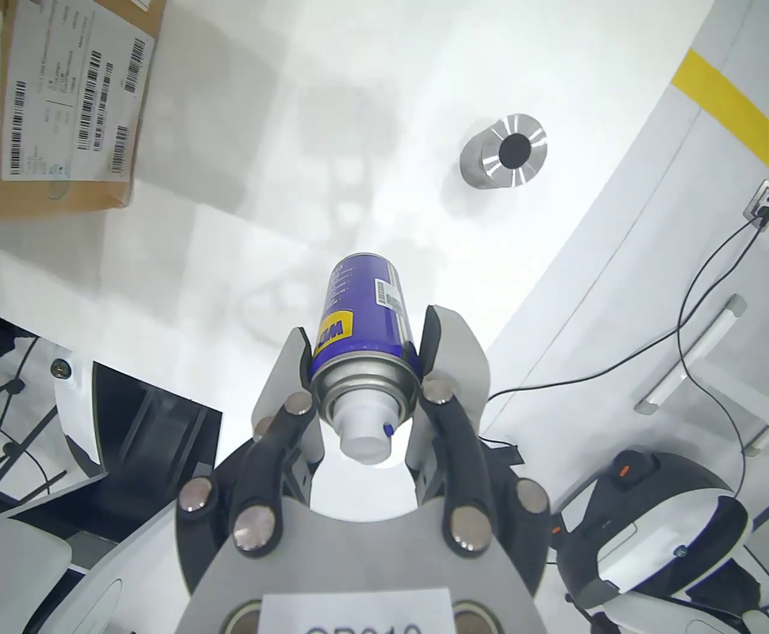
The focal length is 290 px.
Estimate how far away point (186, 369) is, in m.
0.293
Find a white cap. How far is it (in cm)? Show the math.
Pixel: (361, 416)
Edges: (353, 459), (374, 389)
Apparent size = √((374 - 353)² + (459 - 389)²) = 73 px
True size ≈ 2.2 cm
Distance from the camera = focal length · true size / apparent size = 290 · 2.2 / 73 = 8.7 cm
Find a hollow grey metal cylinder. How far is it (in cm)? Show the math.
Pixel: (506, 155)
Edges: (486, 127), (523, 184)
Apparent size = √((523 - 486)² + (184 - 127)²) = 68 px
True size ≈ 3.9 cm
Distance from the camera = focal length · true size / apparent size = 290 · 3.9 / 68 = 16.6 cm
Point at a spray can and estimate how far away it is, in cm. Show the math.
Pixel: (364, 370)
Edges: (315, 347), (419, 369)
Apparent size = √((419 - 315)² + (369 - 347)²) = 106 px
True size ≈ 3.8 cm
Distance from the camera = focal length · true size / apparent size = 290 · 3.8 / 106 = 10.4 cm
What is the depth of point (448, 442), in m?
0.073
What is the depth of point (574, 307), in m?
0.877
